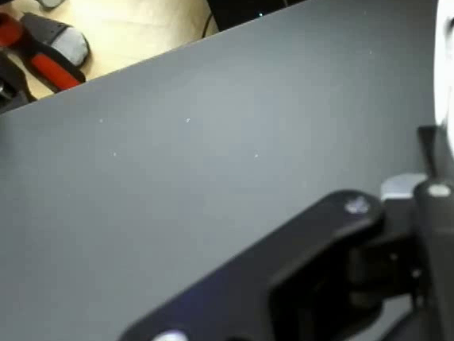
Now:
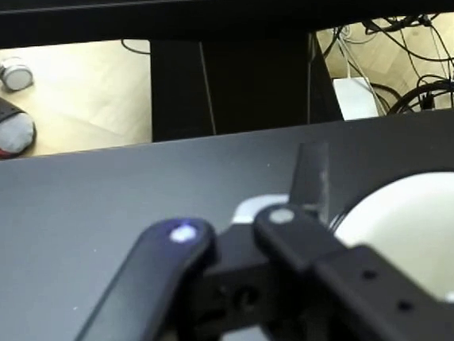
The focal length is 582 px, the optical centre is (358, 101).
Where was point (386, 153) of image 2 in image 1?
out of view
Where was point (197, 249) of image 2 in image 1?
on the gripper
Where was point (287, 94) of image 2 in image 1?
out of view
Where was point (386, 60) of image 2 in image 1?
out of view
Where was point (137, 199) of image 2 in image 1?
[268, 64]
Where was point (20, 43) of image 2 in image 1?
out of view
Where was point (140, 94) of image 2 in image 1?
out of view
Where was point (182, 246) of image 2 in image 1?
on the gripper
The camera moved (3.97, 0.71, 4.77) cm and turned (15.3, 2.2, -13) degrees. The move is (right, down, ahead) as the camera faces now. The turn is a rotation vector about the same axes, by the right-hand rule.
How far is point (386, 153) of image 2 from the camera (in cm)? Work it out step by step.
Same point in image 1: out of view, so can't triangulate
Depth by eye ≈ 31.9 cm
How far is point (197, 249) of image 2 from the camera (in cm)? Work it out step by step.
Same point in image 1: it moves with the camera, so can't triangulate
Depth by eye ≈ 10.6 cm
